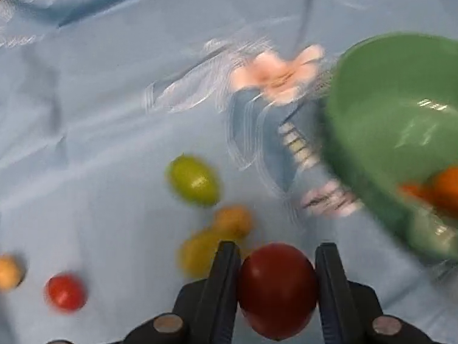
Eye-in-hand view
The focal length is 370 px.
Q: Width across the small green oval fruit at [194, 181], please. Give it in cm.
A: 3.1cm
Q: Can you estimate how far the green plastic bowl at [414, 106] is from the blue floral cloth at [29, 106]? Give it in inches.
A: 15.0in
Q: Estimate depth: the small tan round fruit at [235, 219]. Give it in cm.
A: 25.2cm
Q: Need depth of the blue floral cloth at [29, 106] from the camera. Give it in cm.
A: 30.5cm
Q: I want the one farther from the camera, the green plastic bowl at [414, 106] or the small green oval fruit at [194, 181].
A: The green plastic bowl
